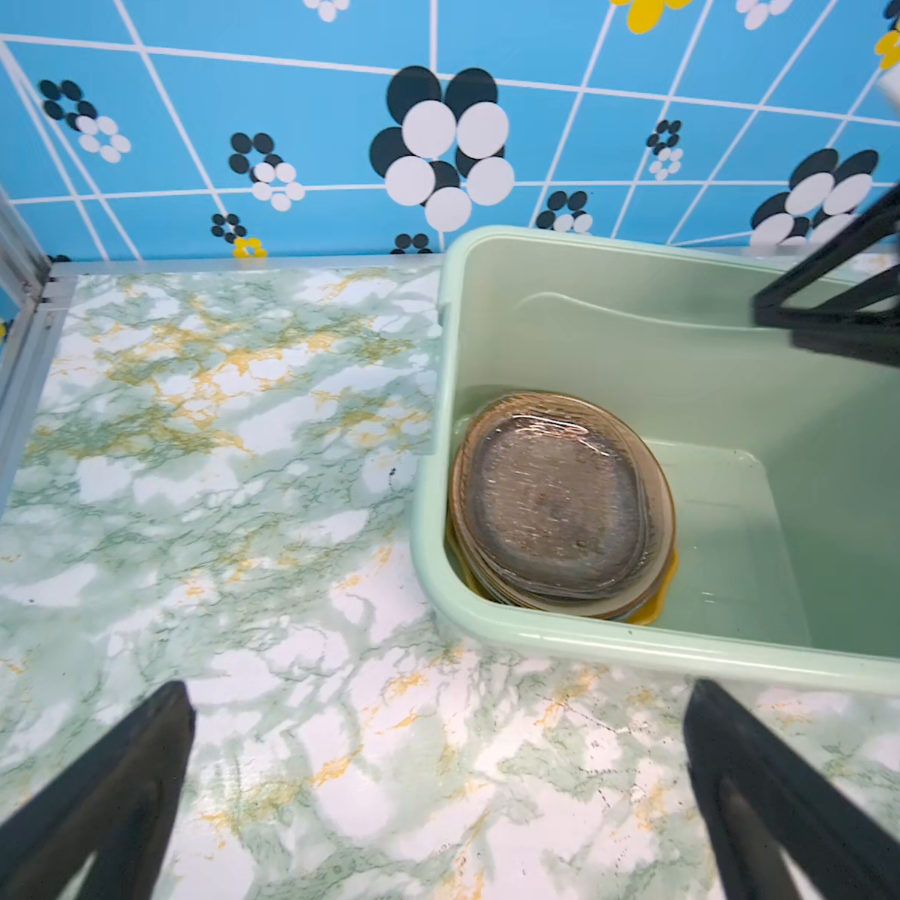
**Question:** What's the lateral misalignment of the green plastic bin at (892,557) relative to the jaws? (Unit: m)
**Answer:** right by 0.327 meters

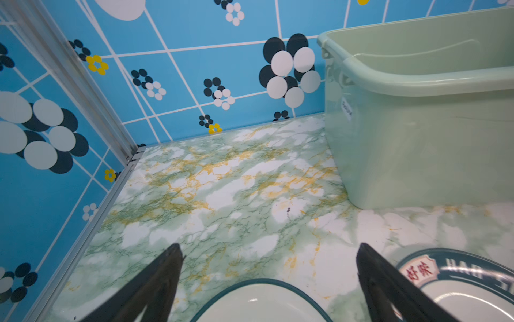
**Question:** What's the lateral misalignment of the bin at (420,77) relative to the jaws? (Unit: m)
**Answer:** right by 0.123 meters

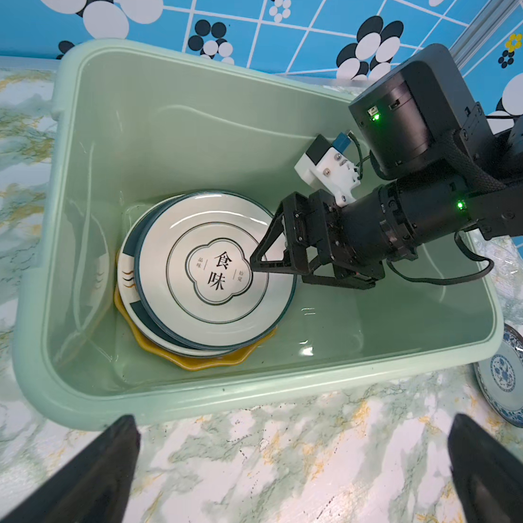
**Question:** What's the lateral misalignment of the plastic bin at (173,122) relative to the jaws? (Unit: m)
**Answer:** left by 0.108 meters

